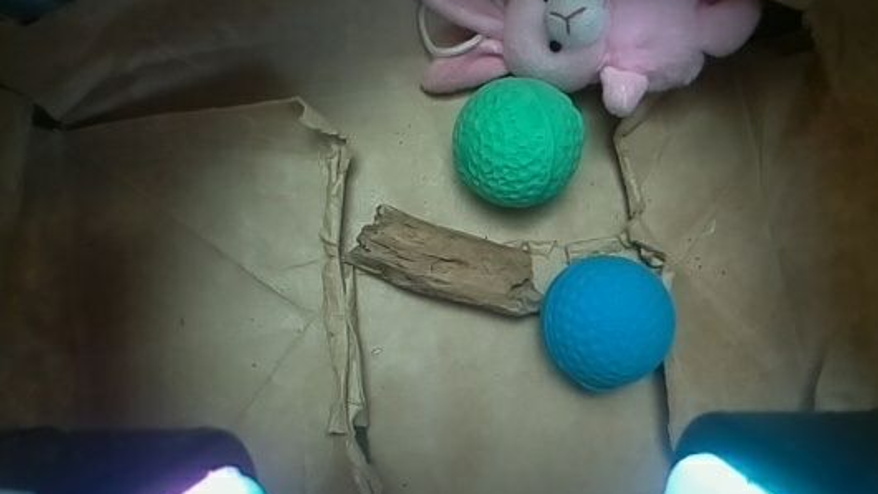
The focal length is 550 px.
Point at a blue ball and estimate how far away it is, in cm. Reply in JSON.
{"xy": [607, 324], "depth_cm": 15.6}
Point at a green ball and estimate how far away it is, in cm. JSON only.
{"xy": [519, 143], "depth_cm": 15.3}
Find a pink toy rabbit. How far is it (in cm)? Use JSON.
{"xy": [585, 20], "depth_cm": 15.5}
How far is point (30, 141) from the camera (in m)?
0.166
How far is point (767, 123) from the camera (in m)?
0.189
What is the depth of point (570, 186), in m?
0.193
